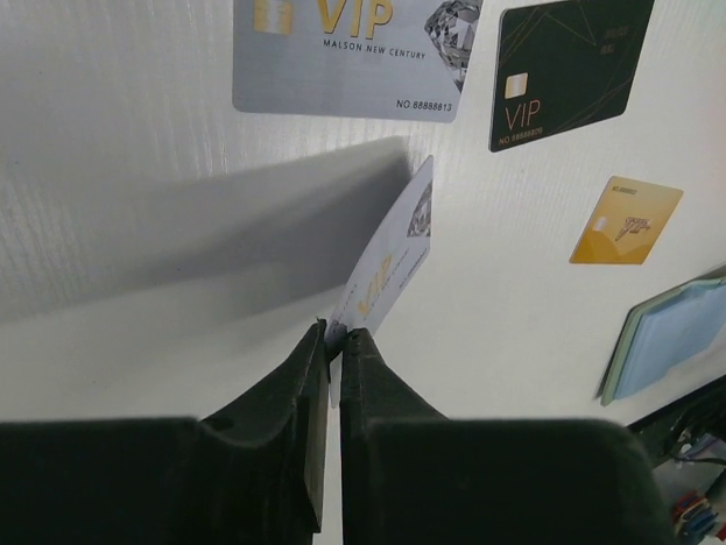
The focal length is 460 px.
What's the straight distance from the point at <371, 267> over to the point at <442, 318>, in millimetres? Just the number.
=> 97
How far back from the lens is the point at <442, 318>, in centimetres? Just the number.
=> 23.7
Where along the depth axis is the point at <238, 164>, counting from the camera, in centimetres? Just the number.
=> 14.7
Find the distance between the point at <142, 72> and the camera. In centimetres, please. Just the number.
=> 12.2
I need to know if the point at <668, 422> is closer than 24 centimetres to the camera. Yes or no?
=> no
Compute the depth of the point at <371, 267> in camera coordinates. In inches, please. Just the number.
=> 5.9
